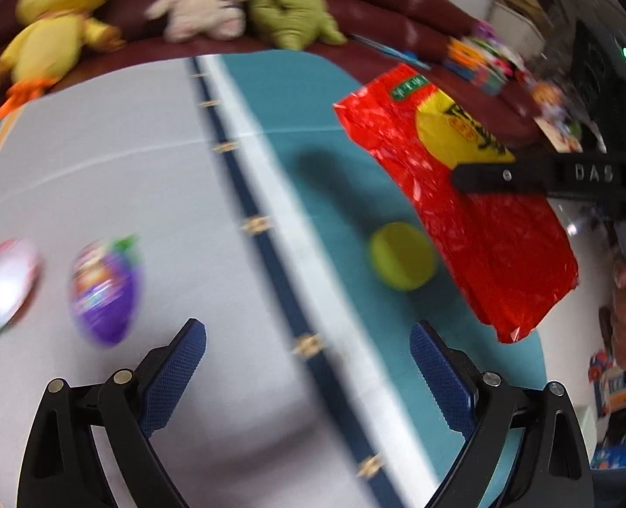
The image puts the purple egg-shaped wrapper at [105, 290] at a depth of 4.5 inches.
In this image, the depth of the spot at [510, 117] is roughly 39.9 inches.
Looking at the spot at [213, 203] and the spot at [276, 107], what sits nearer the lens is the spot at [213, 203].
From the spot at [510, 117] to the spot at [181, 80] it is 61.0 inches.
